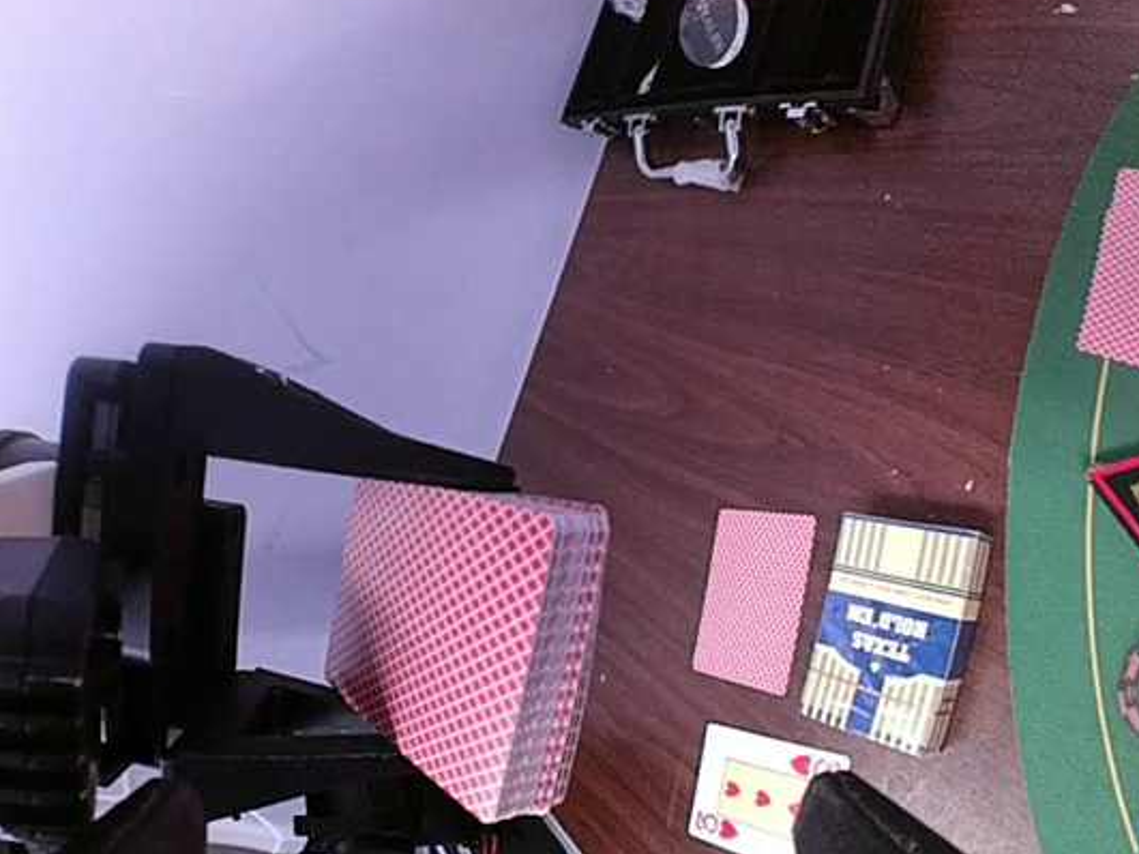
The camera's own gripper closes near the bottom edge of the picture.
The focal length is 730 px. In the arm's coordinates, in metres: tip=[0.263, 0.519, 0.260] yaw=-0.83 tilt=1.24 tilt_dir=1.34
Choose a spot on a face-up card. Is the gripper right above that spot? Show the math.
Face-up card: at (751, 777)
Spot straight below the gripper: (500, 831)
Offset right in the image: about -0.150 m (measured in the arm's xy plane; from this camera angle, the point appears right of the landing spot)
Offset up in the image: about 0.006 m
Image right, in the arm's axes = (cos(yaw), sin(yaw)) = (cos(-0.83), sin(-0.83)) = (0.675, -0.738)
Image up, in the arm's axes = (-sin(yaw), cos(yaw)) = (0.738, 0.675)
Move = offset right * image right + offset up * image up = -0.150 * (0.675, -0.738) + 0.006 * (0.738, 0.675) = (-0.097, 0.115) m
New position = tip + move = (0.263, 0.519) + (-0.097, 0.115) = (0.166, 0.634) m
Distance to move = sqrt((-0.097)^2 + 0.115^2) = 0.150 m
Lined up (within 0.02 m)? 0.150 >= 0.02, so no
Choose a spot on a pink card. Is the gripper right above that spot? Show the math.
Pink card: at (762, 552)
Spot straight below the gripper: (500, 831)
Offset right in the image: about -0.123 m (measured in the arm's xy plane; from this camera angle, the point appears right of the landing spot)
Offset up in the image: about 0.117 m
Image right, in the arm's axes = (cos(yaw), sin(yaw)) = (cos(-0.83), sin(-0.83)) = (0.675, -0.738)
Image up, in the arm's axes = (-sin(yaw), cos(yaw)) = (0.738, 0.675)
Move = offset right * image right + offset up * image up = -0.123 * (0.675, -0.738) + 0.117 * (0.738, 0.675) = (0.003, 0.170) m
New position = tip + move = (0.263, 0.519) + (0.003, 0.170) = (0.266, 0.689) m
Distance to move = sqrt(0.003^2 + 0.170^2) = 0.170 m
Lined up (within 0.02 m)? 0.170 >= 0.02, so no
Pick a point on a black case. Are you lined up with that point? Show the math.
Black case: at (824, 61)
Spot straight below the gripper: (500, 831)
Offset right in the image: about 0.019 m
Offset up in the image: about 0.341 m
Image right, in the arm's axes = (cos(yaw), sin(yaw)) = (cos(-0.83), sin(-0.83)) = (0.675, -0.738)
Image up, in the arm's axes = (-sin(yaw), cos(yaw)) = (0.738, 0.675)
Move = offset right * image right + offset up * image up = 0.019 * (0.675, -0.738) + 0.341 * (0.738, 0.675) = (0.264, 0.216) m
New position = tip + move = (0.263, 0.519) + (0.264, 0.216) = (0.527, 0.735) m
Distance to move = sqrt(0.264^2 + 0.216^2) = 0.341 m
Lined up (within 0.02 m)? 0.341 >= 0.02, so no
